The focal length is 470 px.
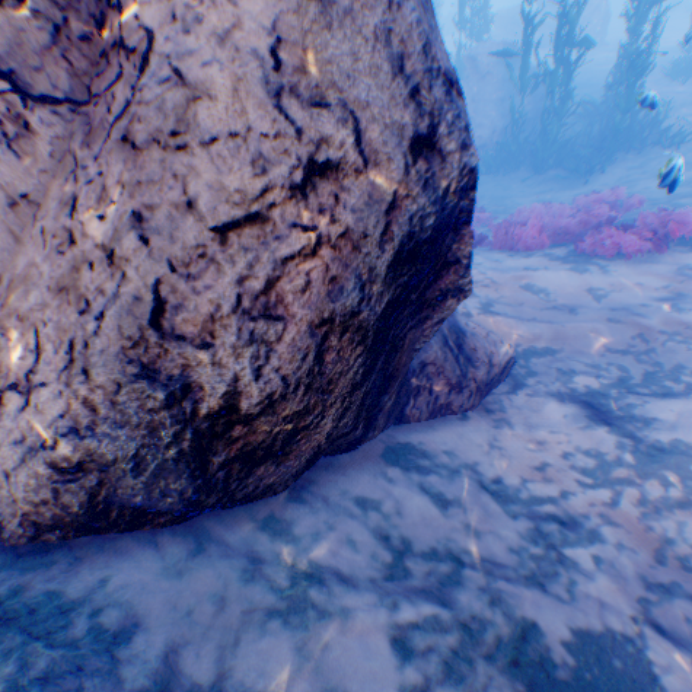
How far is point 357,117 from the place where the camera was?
2.37 m

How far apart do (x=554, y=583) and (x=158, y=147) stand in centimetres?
368

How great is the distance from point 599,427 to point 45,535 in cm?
504

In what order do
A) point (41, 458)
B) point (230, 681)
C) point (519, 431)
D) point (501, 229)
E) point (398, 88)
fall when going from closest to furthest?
1. point (230, 681)
2. point (41, 458)
3. point (398, 88)
4. point (519, 431)
5. point (501, 229)

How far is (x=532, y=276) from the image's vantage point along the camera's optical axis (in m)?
7.83

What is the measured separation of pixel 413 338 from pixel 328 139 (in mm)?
1468

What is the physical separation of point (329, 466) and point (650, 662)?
2460mm

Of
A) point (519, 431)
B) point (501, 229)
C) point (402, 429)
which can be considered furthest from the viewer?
point (501, 229)

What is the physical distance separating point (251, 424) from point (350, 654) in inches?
53.2

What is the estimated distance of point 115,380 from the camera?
2263 mm

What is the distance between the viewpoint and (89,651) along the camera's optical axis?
2111 millimetres

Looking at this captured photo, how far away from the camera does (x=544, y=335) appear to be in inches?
250

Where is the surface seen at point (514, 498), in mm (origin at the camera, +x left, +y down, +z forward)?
(-1433, 1316, 3911)

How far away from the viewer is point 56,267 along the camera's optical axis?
93.9 inches

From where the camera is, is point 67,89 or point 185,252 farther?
point 67,89

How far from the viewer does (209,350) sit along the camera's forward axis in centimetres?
224

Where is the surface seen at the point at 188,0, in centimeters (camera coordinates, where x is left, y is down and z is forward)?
(72, -155, 226)

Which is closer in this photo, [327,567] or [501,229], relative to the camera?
[327,567]

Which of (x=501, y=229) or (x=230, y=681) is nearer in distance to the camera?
(x=230, y=681)

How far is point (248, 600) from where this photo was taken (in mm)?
2439

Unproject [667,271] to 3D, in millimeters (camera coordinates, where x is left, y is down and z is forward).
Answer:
(-5012, -1112, 7633)

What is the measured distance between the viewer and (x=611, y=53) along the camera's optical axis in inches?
998

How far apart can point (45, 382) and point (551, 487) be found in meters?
4.00
